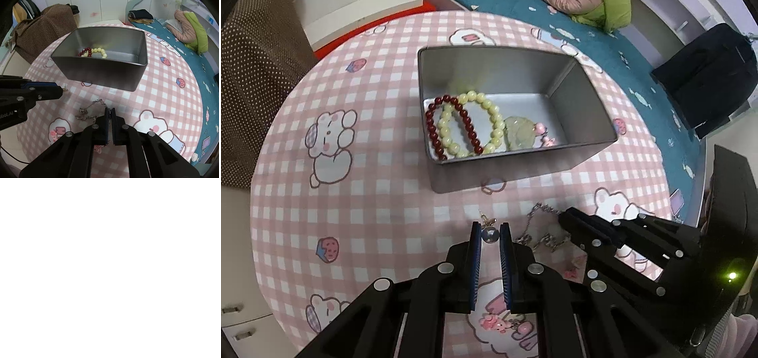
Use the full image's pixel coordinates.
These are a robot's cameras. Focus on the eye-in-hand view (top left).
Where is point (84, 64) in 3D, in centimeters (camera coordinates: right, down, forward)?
(-3.3, -3.3, 10.5)

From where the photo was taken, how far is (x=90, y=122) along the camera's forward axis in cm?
12.6

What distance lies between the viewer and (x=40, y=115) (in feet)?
0.434

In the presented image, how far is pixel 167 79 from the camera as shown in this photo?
0.150 m

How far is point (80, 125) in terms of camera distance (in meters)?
0.124

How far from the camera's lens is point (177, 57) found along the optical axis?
0.177 meters

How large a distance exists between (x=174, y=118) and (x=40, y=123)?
0.266 m

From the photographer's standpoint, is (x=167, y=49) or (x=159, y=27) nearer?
(x=167, y=49)

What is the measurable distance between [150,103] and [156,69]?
0.082 meters

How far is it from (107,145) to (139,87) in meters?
0.112

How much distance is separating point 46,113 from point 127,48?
0.223m

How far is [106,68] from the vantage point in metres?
0.102

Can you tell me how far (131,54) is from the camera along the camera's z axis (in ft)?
0.591

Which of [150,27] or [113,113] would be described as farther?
[150,27]

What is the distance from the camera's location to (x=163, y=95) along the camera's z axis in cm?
13.6

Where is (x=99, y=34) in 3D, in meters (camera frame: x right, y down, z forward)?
(-0.021, -0.115, 0.149)

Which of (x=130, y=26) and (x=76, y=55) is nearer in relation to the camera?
(x=76, y=55)
